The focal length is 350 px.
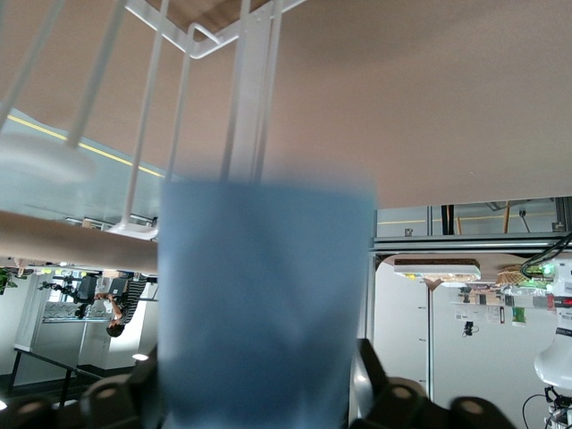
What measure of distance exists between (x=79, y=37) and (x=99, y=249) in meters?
0.219

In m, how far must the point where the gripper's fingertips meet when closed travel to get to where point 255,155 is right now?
0.145

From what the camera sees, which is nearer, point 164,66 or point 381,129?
point 164,66

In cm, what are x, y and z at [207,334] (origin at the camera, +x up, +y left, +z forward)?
(-3.7, 2.6, 11.0)

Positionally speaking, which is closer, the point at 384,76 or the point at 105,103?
the point at 384,76

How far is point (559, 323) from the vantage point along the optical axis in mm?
1064

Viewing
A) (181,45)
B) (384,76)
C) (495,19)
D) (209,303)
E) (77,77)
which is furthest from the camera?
(77,77)

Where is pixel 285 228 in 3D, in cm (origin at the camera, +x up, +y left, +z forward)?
(-0.3, 0.1, 10.8)

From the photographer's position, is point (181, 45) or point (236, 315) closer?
point (236, 315)

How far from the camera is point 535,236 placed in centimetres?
100.5

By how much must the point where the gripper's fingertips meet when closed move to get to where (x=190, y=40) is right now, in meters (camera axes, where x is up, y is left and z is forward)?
(0.188, 0.059, 0.080)

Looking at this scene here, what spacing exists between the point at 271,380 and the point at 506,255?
120.2 cm

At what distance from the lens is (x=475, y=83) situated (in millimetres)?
279

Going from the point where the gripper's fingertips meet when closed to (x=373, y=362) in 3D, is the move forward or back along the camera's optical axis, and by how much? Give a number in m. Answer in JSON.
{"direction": "back", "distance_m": 0.036}

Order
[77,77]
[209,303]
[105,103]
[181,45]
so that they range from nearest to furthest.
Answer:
[209,303]
[181,45]
[77,77]
[105,103]

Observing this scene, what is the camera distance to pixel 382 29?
23.2 cm

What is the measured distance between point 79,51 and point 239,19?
143mm

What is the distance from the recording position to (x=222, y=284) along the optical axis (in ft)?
0.353

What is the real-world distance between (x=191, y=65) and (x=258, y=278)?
0.234 meters

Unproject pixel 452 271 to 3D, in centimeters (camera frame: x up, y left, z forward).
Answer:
(-18.8, -58.3, 122.7)

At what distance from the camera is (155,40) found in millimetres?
240

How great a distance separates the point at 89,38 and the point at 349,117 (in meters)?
0.230

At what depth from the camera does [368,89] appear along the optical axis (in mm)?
298

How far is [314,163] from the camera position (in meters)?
0.468

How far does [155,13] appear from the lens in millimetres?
224

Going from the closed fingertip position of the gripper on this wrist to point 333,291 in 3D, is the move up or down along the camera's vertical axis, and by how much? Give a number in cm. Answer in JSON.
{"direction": "up", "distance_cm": 3.8}

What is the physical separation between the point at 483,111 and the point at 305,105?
0.165 meters
